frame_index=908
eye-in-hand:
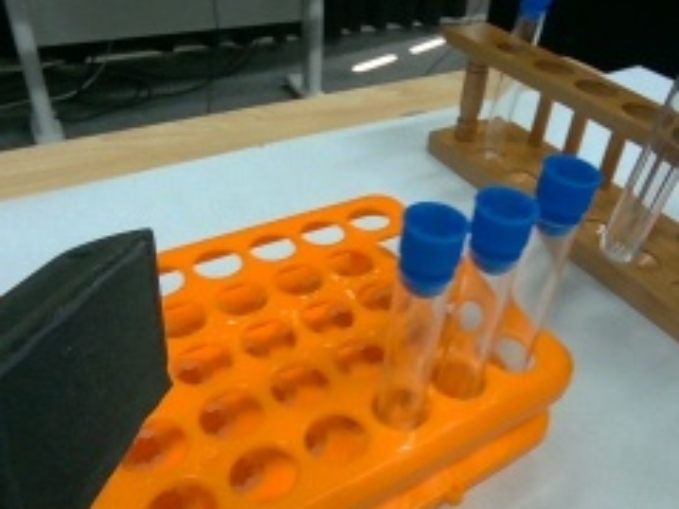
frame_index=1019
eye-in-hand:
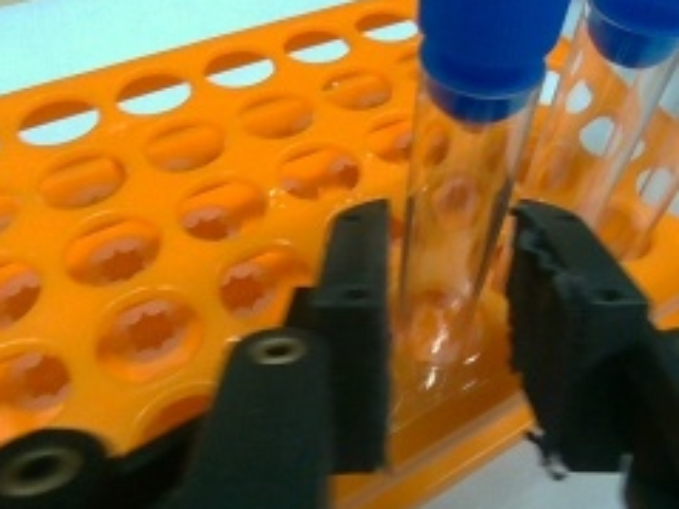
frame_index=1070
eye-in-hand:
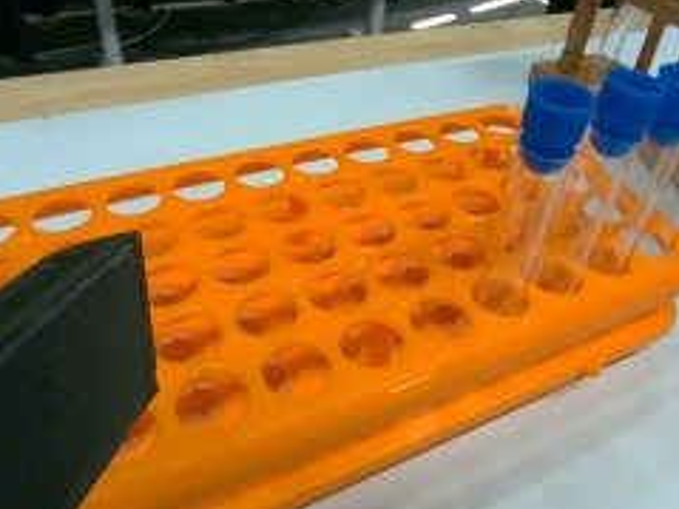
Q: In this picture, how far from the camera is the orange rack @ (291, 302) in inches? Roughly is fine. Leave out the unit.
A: 7
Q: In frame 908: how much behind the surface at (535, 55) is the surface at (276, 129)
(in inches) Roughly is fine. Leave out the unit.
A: 5
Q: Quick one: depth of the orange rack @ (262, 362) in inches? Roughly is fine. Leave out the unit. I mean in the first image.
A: 8
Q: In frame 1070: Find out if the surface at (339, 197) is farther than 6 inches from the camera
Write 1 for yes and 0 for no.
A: 1
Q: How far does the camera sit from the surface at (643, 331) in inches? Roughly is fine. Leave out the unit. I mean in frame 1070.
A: 9
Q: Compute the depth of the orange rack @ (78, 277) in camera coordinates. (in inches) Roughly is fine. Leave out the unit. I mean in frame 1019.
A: 5
